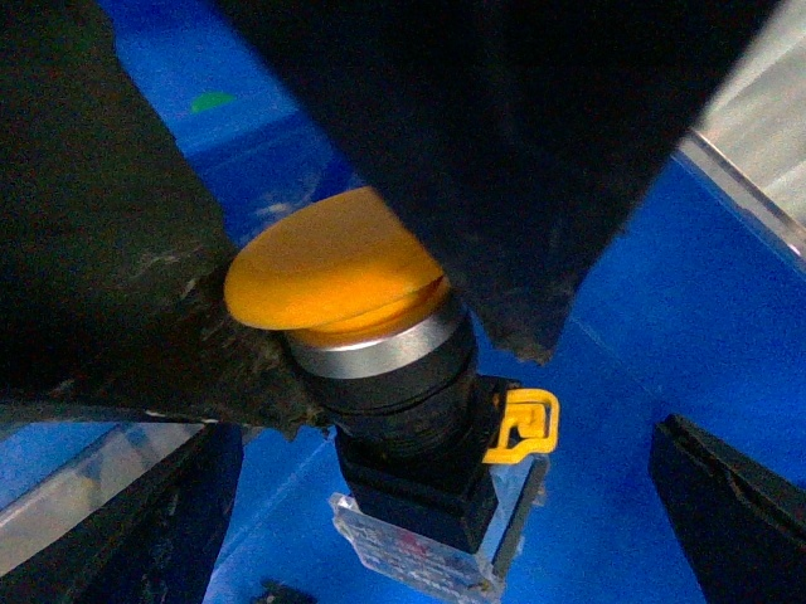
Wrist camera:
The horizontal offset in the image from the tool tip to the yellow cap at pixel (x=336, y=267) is 1.7 cm to the left.
